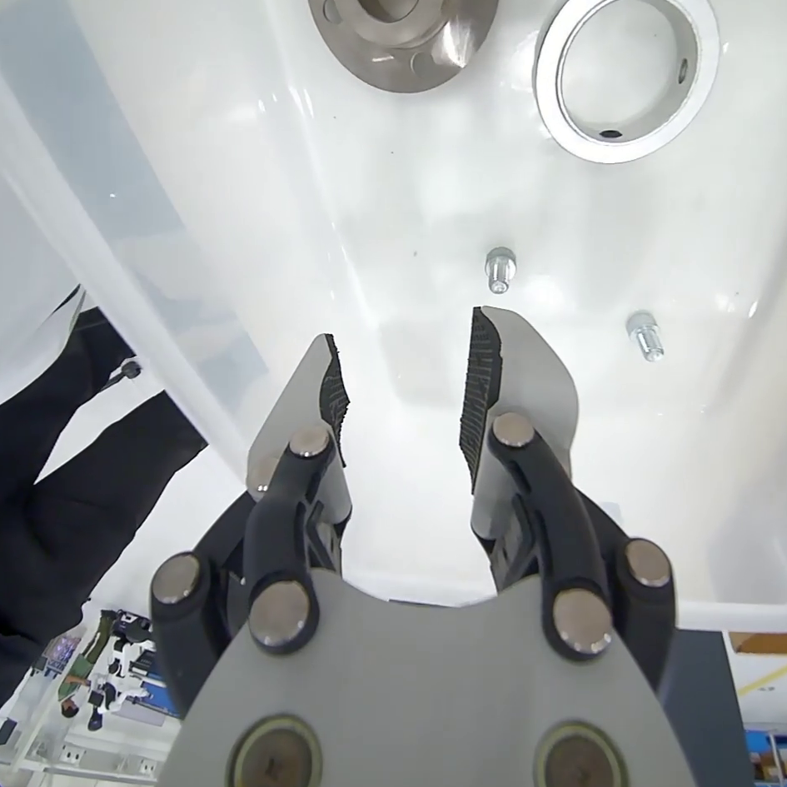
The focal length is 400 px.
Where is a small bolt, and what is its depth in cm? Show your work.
Pixel: (499, 261)
Edge pixels: (500, 246), (500, 294)
Span in the image = 294 - 246 = 48 px
Physical span ~ 1.9 cm
Depth = focal length * physical span / span in the image = 400 * 1.9 / 48 = 15.8 cm
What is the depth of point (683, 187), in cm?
13.5
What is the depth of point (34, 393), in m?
0.666
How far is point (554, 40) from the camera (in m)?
0.107
